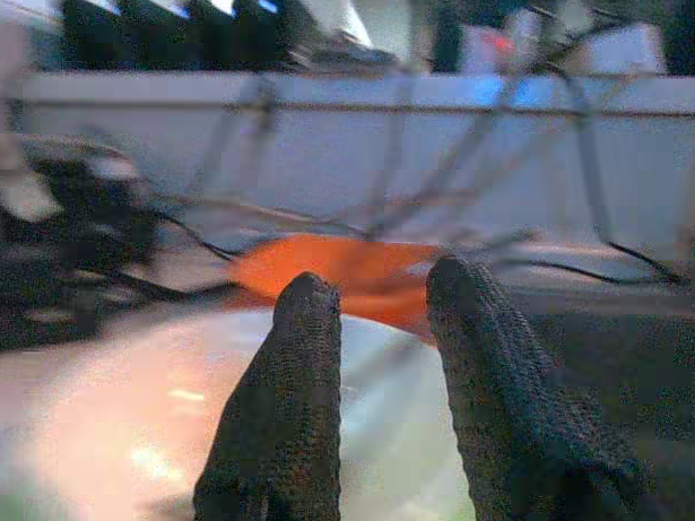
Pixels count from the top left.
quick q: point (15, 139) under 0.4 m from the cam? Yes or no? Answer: no
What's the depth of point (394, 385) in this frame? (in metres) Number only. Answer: 0.217
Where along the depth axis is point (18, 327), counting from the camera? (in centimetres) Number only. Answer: 36.6
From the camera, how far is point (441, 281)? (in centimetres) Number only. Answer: 9.6
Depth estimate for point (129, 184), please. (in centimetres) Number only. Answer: 56.8
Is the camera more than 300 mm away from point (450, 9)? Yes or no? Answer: yes
